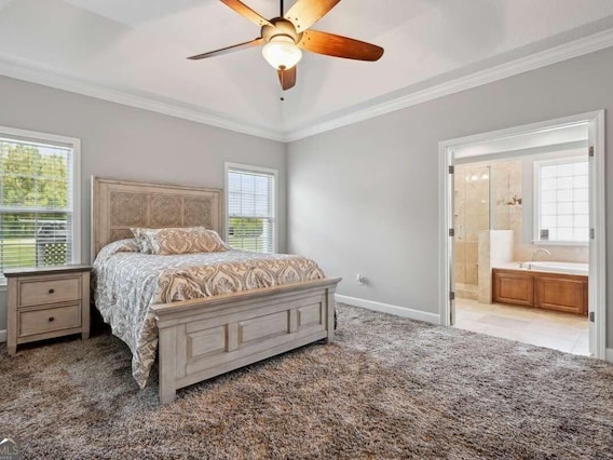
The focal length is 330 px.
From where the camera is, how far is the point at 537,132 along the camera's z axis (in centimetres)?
313

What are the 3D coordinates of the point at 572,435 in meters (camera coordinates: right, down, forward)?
(1.41, 1.10, 1.78)

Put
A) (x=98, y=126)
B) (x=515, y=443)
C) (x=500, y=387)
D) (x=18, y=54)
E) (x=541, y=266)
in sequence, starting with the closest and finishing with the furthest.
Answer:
(x=515, y=443)
(x=500, y=387)
(x=18, y=54)
(x=98, y=126)
(x=541, y=266)

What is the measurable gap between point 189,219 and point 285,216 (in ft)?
5.81

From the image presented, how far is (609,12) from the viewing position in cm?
252

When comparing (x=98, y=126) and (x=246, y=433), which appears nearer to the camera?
(x=246, y=433)

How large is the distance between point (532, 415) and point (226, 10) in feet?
13.2

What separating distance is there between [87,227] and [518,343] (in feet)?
15.2

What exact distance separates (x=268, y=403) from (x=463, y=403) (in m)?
1.23

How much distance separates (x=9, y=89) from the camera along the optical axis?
3116 mm

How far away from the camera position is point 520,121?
318cm

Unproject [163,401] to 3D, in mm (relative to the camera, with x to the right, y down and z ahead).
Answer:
(-888, 1059, 1998)

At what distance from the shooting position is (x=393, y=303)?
4.16 m

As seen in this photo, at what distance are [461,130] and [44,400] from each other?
4.27m

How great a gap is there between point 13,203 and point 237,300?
2.69 meters

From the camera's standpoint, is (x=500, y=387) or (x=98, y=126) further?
(x=98, y=126)

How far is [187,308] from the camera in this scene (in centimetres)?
205

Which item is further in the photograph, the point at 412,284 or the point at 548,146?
the point at 548,146

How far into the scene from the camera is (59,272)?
9.67 ft

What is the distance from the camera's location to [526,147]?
5015 mm

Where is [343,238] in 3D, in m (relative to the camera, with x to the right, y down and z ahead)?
(0.53, 0.12, 4.75)

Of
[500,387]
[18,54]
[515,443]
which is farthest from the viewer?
[18,54]

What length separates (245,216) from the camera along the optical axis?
5.10 meters
